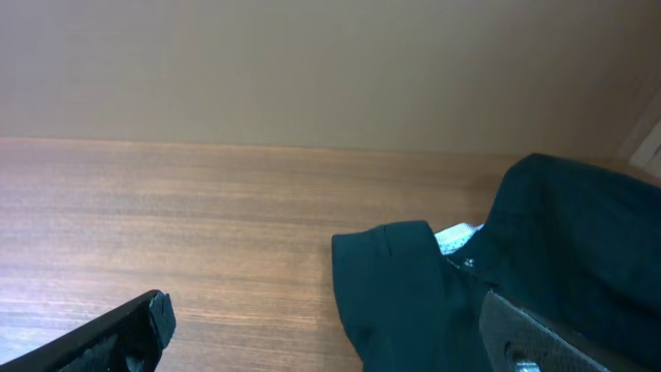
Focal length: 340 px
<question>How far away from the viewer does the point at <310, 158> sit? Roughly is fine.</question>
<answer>~58 centimetres</answer>
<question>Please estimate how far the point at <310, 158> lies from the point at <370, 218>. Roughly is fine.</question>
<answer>~19 centimetres</answer>
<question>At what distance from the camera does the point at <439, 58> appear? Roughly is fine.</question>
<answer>~53 centimetres</answer>
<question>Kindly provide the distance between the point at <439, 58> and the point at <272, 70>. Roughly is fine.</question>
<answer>~27 centimetres</answer>
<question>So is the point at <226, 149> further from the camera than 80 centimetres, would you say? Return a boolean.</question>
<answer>false</answer>
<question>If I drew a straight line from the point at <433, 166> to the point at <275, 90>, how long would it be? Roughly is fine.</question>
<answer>~30 centimetres</answer>
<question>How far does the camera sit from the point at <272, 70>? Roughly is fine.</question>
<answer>~55 centimetres</answer>
